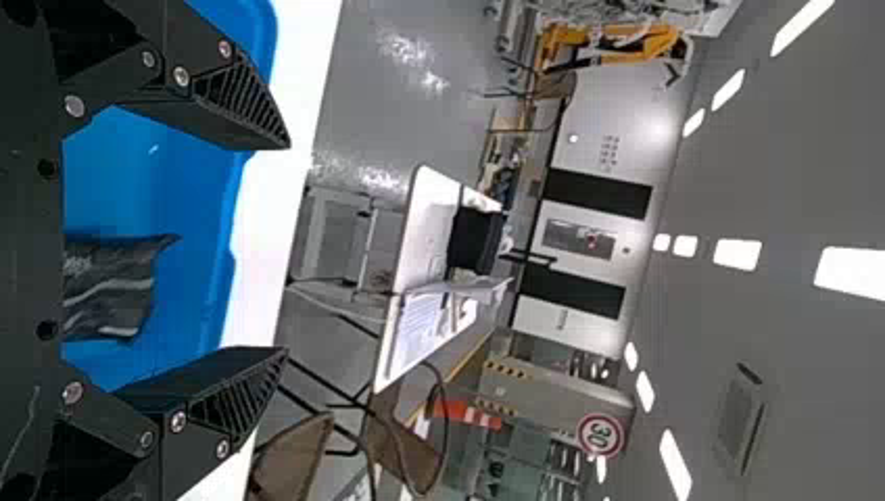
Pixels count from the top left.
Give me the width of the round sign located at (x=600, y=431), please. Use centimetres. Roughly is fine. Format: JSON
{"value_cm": 45}
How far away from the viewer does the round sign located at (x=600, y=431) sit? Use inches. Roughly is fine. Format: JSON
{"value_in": 188}
